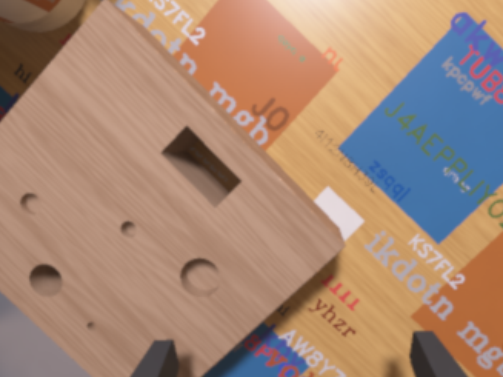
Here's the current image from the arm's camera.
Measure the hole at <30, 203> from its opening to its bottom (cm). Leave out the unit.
0.4
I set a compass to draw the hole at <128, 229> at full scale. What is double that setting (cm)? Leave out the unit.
0.8
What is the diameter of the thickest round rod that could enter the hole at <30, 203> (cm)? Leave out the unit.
1.0
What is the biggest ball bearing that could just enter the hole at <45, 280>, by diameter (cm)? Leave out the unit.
1.7
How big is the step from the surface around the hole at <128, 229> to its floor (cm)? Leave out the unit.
0.5
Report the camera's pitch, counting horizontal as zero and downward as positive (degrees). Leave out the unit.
79
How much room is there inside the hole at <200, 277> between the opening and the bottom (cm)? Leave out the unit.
0.9
